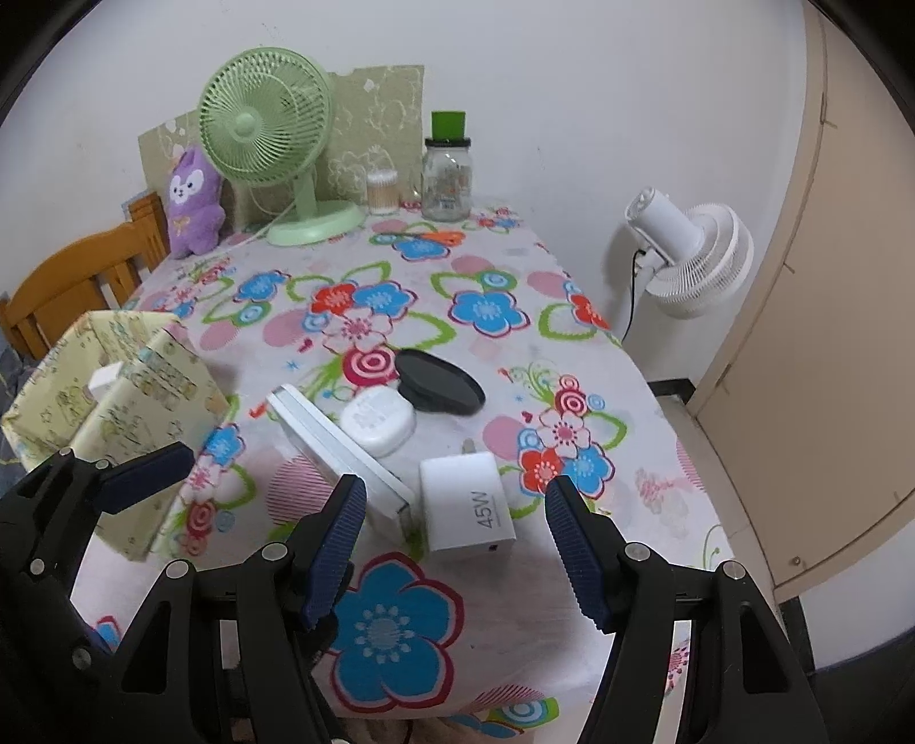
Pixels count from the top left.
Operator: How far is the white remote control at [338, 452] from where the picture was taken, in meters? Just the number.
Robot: 0.185
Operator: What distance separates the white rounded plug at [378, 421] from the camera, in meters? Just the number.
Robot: 0.229
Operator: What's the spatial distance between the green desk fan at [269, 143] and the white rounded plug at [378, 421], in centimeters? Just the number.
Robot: 40.3
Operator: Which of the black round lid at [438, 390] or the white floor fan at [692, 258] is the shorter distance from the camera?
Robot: black round lid
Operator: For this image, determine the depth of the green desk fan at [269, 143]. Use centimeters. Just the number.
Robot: 32.6
